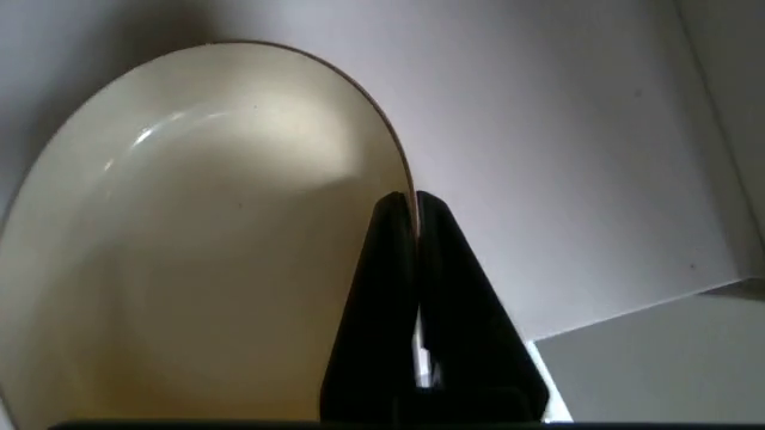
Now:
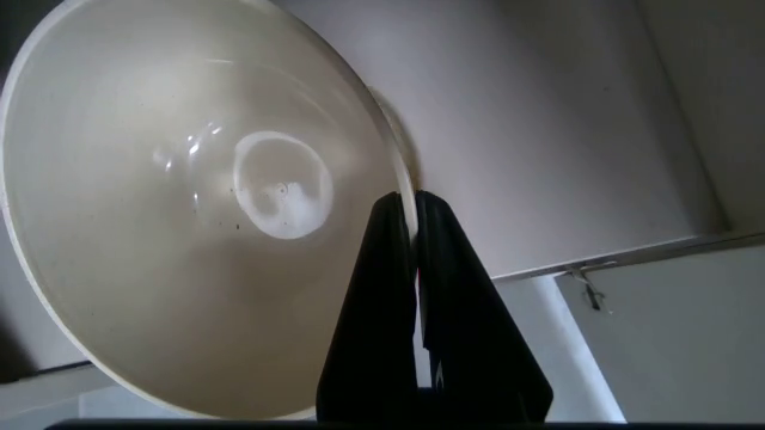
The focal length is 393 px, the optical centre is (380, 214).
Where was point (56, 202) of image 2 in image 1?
out of view
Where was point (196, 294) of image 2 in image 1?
out of view
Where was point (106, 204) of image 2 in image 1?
out of view
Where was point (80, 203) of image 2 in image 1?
out of view
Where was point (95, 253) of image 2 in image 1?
out of view
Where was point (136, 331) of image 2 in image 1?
out of view
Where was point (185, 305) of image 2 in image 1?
out of view
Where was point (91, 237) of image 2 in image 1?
out of view
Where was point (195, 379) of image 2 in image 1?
out of view
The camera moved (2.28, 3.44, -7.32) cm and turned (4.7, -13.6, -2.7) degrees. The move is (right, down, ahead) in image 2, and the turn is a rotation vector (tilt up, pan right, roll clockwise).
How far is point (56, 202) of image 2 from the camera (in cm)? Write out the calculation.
Same point in image 1: out of view, so can't triangulate
Estimated depth ≈ 17.0 cm
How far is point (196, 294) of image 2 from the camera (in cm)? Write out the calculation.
Same point in image 1: out of view, so can't triangulate
Estimated depth ≈ 19.0 cm
